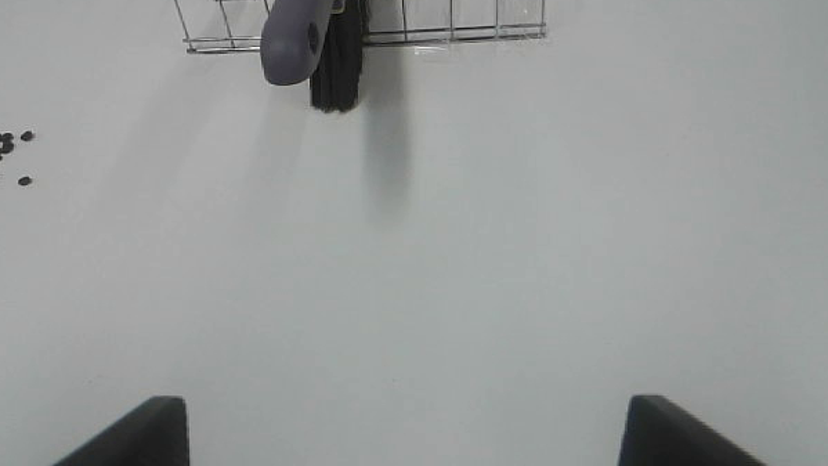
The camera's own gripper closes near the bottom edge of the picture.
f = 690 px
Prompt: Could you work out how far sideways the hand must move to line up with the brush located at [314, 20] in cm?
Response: left by 4.1

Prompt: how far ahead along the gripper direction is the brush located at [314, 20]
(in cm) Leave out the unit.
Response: 28.6

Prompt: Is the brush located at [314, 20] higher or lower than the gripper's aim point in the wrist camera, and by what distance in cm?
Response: up by 6.2

